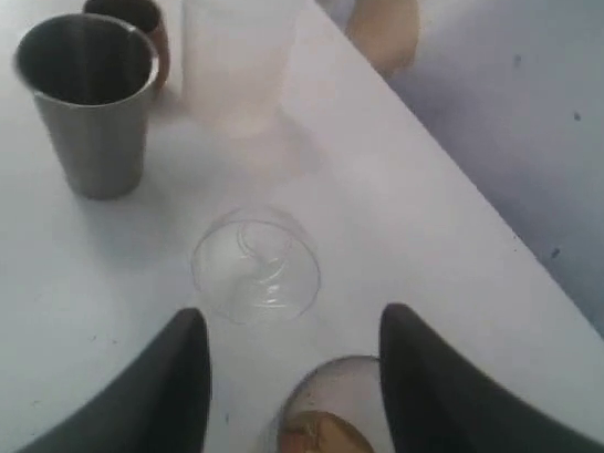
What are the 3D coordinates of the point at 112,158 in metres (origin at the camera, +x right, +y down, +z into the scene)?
(-0.135, -0.048, 0.383)

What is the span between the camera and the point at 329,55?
631mm

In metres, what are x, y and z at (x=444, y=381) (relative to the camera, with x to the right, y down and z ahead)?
(0.022, 0.024, 0.086)

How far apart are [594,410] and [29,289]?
0.45 metres

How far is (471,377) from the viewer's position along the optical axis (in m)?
0.09

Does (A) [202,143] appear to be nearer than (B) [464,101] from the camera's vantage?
Yes

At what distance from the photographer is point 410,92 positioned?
66.0 cm

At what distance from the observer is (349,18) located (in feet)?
2.32

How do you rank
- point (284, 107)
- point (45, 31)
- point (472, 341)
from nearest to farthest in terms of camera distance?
point (45, 31), point (472, 341), point (284, 107)

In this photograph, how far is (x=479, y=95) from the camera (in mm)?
581

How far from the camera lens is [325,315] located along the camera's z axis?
43.8 centimetres

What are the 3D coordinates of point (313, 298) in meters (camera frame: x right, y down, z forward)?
(0.009, 0.058, 0.444)

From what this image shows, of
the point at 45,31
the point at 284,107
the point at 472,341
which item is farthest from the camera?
the point at 284,107

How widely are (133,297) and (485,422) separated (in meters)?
0.36

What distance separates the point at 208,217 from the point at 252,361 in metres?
0.13

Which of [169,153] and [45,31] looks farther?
[169,153]

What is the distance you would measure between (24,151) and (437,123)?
0.44 metres

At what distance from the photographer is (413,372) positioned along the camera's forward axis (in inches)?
3.73

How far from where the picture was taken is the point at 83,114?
33.7 cm

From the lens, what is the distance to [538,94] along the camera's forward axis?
52.8cm

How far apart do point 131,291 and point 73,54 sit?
177 mm

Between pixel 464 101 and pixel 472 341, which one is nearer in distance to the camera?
pixel 472 341

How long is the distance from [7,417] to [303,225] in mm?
262
